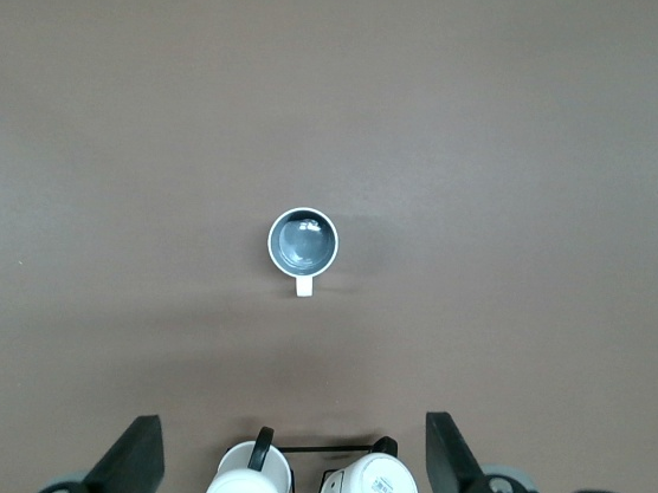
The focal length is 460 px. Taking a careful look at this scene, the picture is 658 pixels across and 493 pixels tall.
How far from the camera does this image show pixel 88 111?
629 mm

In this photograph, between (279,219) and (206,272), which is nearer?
(279,219)

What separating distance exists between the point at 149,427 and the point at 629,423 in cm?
72.8

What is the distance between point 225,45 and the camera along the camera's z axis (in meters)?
0.627

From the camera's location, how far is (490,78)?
0.630 m

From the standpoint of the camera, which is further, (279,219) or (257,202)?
(257,202)

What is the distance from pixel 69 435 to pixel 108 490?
2.139 ft

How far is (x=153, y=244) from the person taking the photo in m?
0.635

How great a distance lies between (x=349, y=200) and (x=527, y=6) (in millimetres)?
358

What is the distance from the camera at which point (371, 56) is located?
62.8cm

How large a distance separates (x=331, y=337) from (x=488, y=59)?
1.440 ft

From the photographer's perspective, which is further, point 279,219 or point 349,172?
point 349,172

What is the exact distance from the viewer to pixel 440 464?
128 millimetres

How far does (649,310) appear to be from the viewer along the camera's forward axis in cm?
64.1

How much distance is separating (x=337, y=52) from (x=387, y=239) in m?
0.264

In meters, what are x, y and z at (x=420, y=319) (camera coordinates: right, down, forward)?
(0.128, 0.103, 0.640)

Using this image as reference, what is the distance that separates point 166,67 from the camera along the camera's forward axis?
2.059 feet

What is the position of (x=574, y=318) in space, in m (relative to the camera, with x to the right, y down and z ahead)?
(0.345, 0.102, 0.641)

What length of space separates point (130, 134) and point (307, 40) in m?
0.274

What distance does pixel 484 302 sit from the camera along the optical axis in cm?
64.0

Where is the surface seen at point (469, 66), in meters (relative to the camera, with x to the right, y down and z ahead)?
(0.191, -0.246, 0.630)
